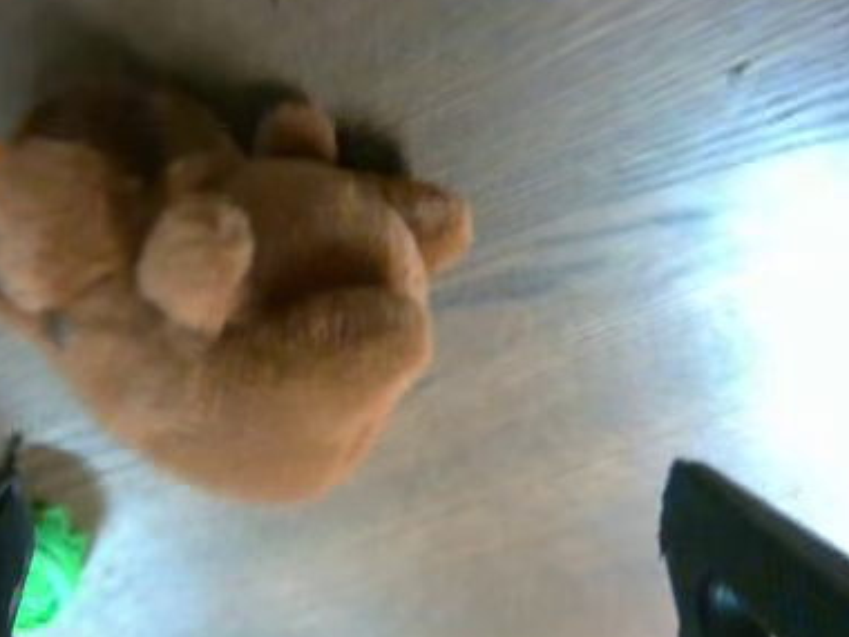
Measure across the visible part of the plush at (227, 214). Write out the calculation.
Physical size ~ 10.0 cm
Edge pixels: (98, 419), (298, 102)
Size in the image = sqrt((298 - 98)**2 + (419 - 102)**2) = 375 px
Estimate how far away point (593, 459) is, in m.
0.26
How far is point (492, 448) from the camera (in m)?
0.26
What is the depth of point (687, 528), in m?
0.09
